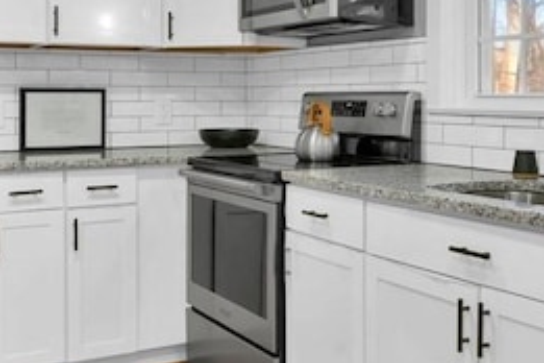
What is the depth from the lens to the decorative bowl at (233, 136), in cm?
371.2
